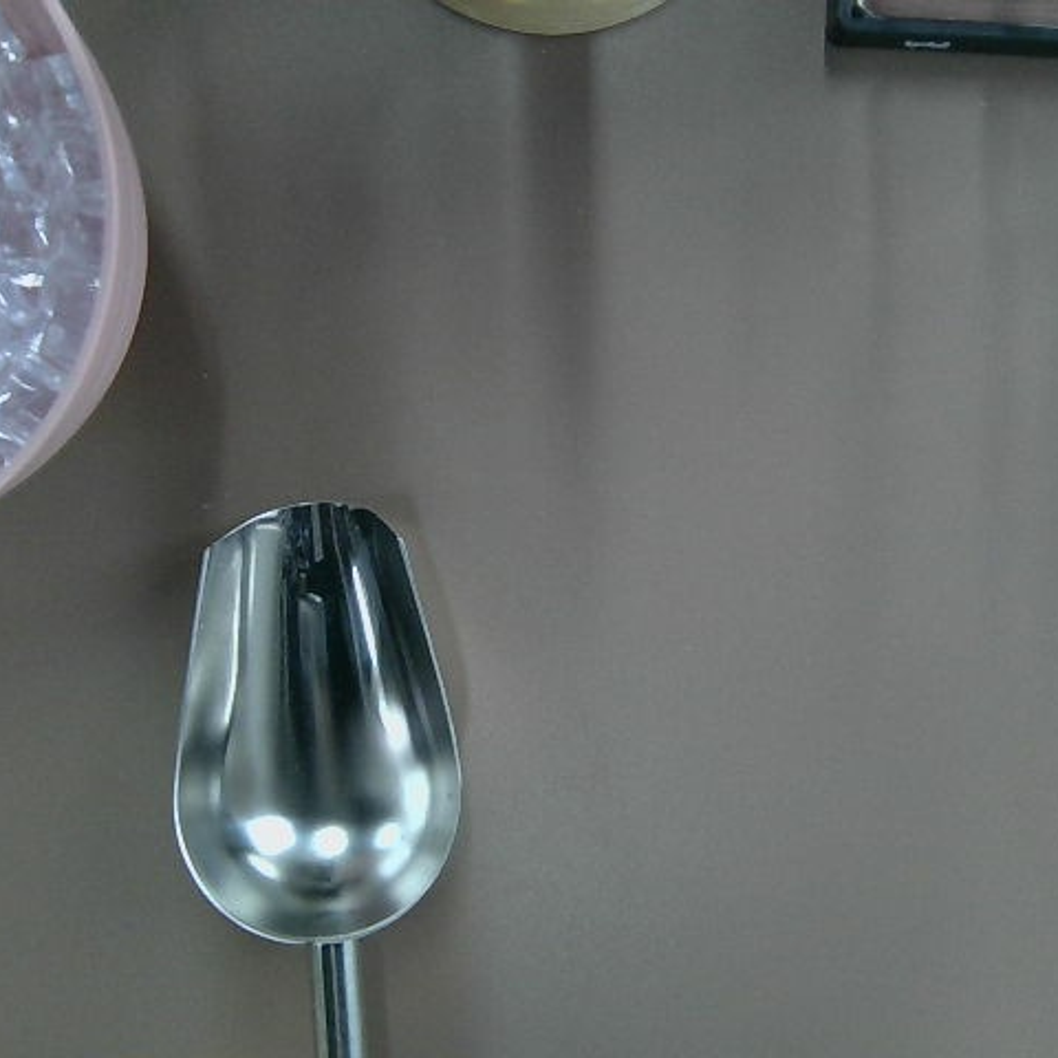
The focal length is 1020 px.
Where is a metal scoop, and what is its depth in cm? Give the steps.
Pixel: (316, 759)
Edge pixels: (177, 780), (459, 780)
Size in pixels = 459 − 177 = 282 px
Physical size ≈ 9.5 cm
Depth = focal length × physical size / size in pixels = 1020 × 9.5 / 282 = 34.4 cm
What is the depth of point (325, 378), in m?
0.367
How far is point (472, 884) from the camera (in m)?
0.389
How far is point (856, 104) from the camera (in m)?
0.361
